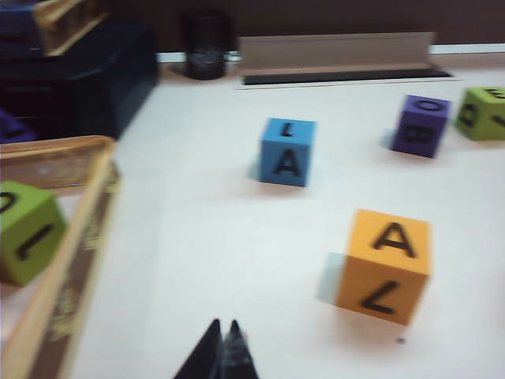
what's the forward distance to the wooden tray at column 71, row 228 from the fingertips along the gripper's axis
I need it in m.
0.135 m
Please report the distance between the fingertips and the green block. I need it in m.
0.219 m
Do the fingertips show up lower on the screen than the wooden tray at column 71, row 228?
yes
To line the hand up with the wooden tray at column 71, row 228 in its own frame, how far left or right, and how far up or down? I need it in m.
left by 0.119 m, down by 0.062 m
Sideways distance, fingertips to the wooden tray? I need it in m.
left by 0.119 m
